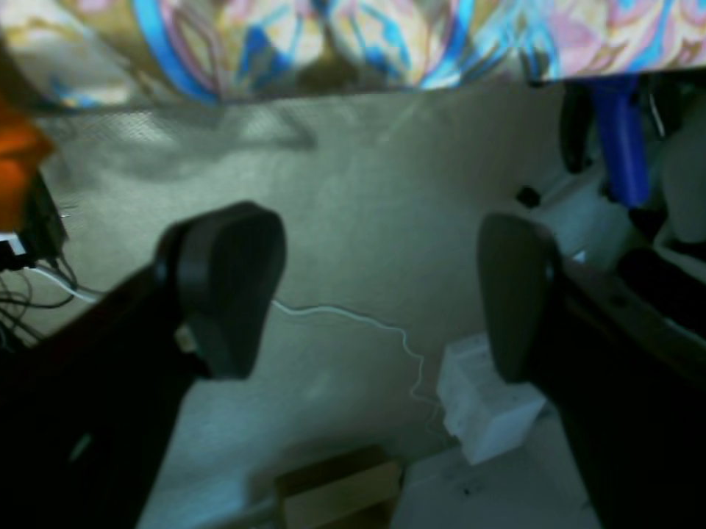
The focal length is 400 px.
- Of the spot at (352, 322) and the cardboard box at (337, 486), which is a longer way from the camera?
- the cardboard box at (337, 486)
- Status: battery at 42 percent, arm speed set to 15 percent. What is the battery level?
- The battery is at 42 percent.
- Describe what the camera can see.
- Two dark gripper fingers reach in from the left and right over a greyish floor. A colorful patterned item runs along the top edge, and a thin white cable crosses the floor. There are boxes near the bottom, with dark cables on the left and a blue object at the upper right.
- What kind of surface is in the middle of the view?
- It is a plain, greyish-green floor.
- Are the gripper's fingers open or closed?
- Open
